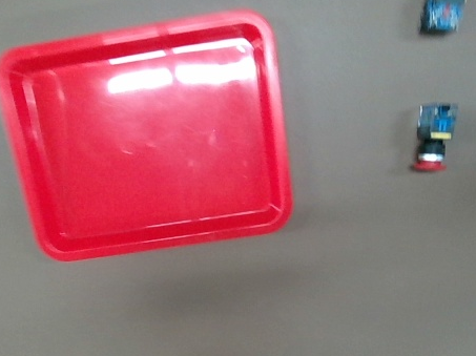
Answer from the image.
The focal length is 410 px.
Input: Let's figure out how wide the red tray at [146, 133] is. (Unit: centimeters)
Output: Looks like 32.7 cm.
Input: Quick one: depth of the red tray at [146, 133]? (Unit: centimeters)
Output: It's 51.3 cm away.
